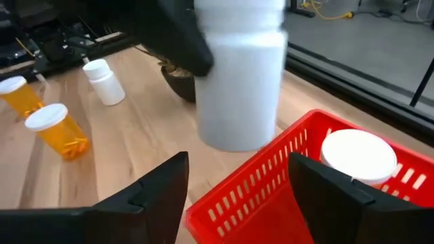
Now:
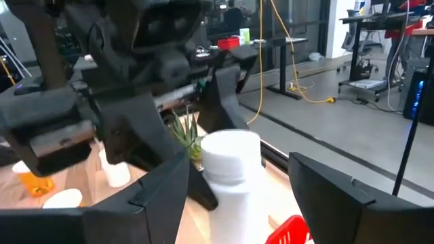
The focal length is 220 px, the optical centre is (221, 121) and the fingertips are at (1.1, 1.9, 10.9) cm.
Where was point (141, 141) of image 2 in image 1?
out of view
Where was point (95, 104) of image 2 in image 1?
out of view
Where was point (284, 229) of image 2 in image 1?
[299, 125]
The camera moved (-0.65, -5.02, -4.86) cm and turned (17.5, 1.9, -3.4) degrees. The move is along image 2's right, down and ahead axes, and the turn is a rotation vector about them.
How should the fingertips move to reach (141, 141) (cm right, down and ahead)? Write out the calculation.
In image 1: out of view, so can't triangulate
Depth by eye ≈ 12.6 cm
Right of the camera = (x - centre x) × depth / focal length = (141 - 221) × 12.6 / 220 = -4.6 cm
Down from the camera = (y - centre y) × depth / focal length = (141 - 121) × 12.6 / 220 = 1.1 cm
From the fingertips = (right, down, depth) - fingertips = (-4.6, 1.1, 12.6) - (1.1, 1.9, 10.9) = (-5.7, -0.8, 1.7) cm
Between the fingers? no
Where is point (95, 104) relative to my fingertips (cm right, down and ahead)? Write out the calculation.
In image 1: out of view, so can't triangulate
Depth by eye ≈ 11.9 cm
Right of the camera = (x - centre x) × depth / focal length = (95 - 221) × 11.9 / 220 = -6.8 cm
Down from the camera = (y - centre y) × depth / focal length = (104 - 121) × 11.9 / 220 = -0.9 cm
From the fingertips = (right, down, depth) - fingertips = (-6.8, -0.9, 11.9) - (1.1, 1.9, 10.9) = (-7.9, -2.8, 1.0) cm
Between the fingers? no
